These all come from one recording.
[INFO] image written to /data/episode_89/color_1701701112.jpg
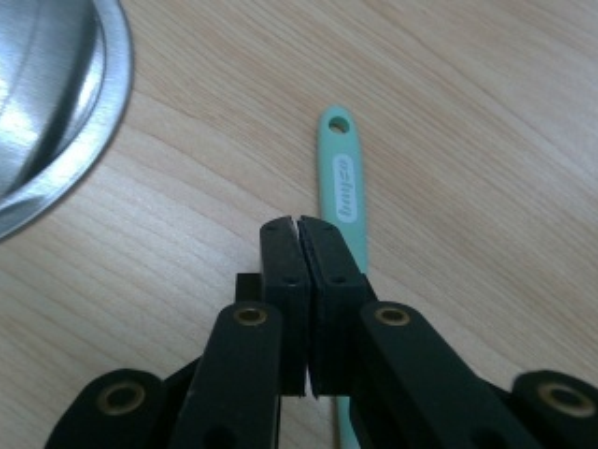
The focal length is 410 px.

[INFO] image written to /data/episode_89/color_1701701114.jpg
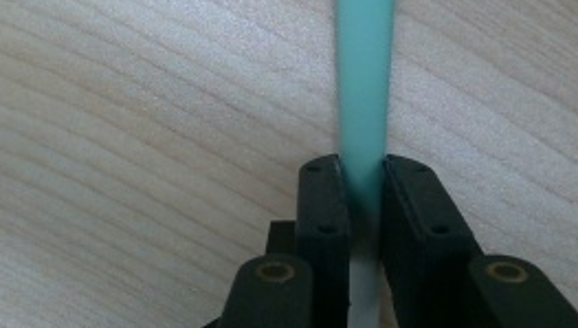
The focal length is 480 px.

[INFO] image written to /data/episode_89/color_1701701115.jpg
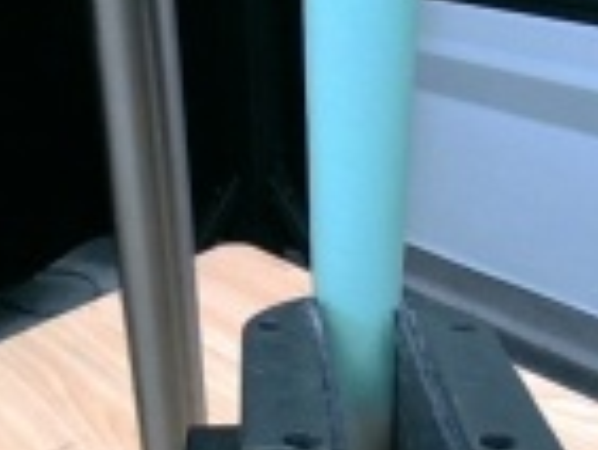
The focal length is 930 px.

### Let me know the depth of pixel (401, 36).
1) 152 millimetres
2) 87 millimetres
2

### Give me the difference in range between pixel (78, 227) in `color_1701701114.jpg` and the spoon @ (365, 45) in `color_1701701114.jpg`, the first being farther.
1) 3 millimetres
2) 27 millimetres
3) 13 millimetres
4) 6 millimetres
2

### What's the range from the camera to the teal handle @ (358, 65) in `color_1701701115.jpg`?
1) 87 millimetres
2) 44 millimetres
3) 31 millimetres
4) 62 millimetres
1

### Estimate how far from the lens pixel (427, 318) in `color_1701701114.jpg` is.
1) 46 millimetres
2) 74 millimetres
2

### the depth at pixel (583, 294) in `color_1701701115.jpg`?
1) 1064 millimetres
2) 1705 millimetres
2

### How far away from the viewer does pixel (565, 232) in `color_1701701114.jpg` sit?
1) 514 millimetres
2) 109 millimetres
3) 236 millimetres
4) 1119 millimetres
2

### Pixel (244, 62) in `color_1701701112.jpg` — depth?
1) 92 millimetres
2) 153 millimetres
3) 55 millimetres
2

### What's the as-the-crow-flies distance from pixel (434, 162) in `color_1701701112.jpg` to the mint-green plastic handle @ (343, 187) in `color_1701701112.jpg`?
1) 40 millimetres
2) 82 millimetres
1

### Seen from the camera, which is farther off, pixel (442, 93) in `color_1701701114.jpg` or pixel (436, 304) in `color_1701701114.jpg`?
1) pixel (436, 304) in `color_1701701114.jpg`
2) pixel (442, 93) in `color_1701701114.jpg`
2

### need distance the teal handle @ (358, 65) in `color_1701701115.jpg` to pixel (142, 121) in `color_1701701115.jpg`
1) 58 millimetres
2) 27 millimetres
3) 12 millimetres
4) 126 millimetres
4

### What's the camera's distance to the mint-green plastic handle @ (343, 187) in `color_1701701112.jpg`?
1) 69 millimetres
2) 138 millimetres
2

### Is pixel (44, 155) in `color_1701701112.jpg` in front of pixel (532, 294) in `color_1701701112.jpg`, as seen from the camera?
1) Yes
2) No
1

